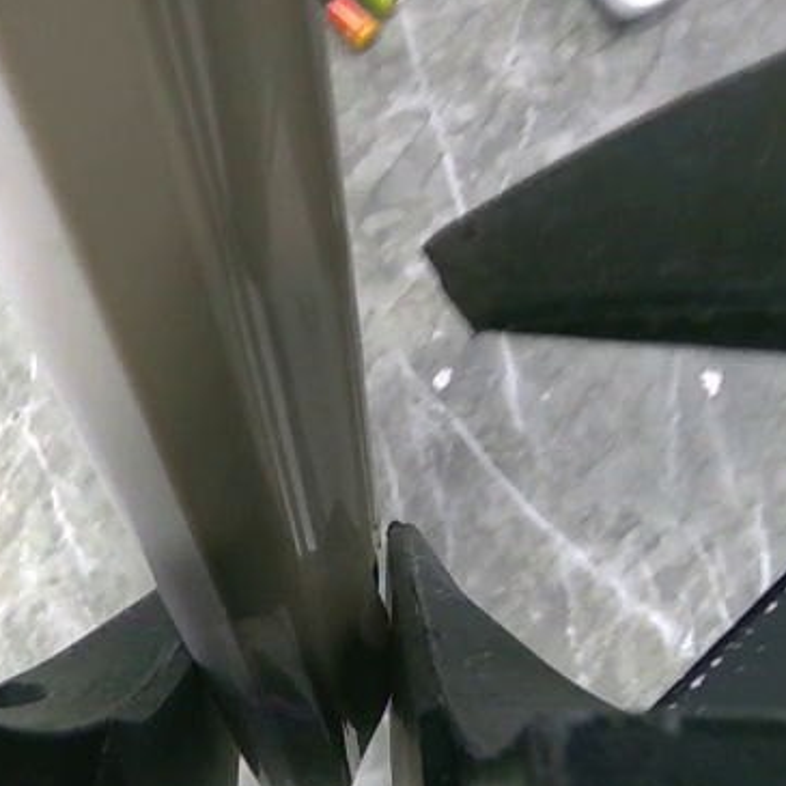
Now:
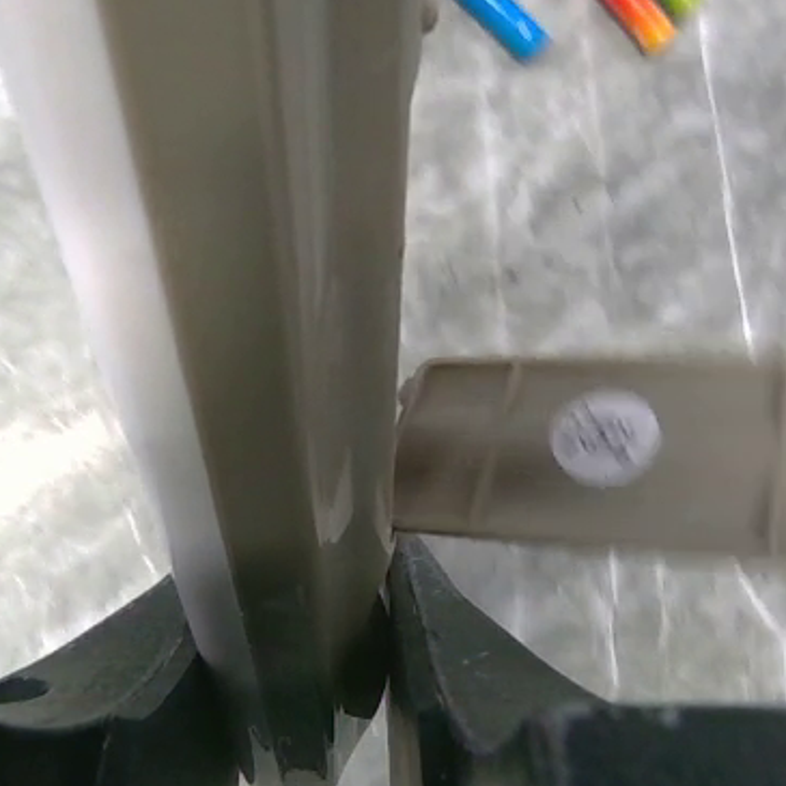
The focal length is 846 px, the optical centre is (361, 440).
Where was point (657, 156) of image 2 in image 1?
[382, 135]
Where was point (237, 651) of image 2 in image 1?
on the gripper
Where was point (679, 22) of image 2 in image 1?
[383, 18]
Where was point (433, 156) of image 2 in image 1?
hidden
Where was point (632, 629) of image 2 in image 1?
hidden
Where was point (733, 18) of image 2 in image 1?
[430, 10]
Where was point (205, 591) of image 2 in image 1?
on the gripper
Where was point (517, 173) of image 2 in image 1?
hidden
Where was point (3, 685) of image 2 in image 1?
on the gripper
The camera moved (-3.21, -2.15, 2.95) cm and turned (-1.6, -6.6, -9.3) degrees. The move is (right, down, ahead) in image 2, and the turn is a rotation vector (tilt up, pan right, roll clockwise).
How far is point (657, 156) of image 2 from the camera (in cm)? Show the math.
Same point in image 1: (382, 135)
Lens distortion: small
Without the rotation = (382, 135) rotated by (1.6, 6.6, 9.3) degrees = (533, 120)
Shift in x = 533 − 657 = -124 px
Pixels from centre = 533 − 361 = 172 px
Depth = (focal length × move right − pixels from centre × move ahead) / shift = (846 × (-3.21) − 172 × 2.95) / (-124) = (-2715.66 − 507.4) / (-124) = -3223.06 / (-124) = 26.0 cm
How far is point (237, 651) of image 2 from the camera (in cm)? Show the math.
Same point in image 1: it moves with the camera, so can't triangulate
Depth by eye ≈ 8.4 cm
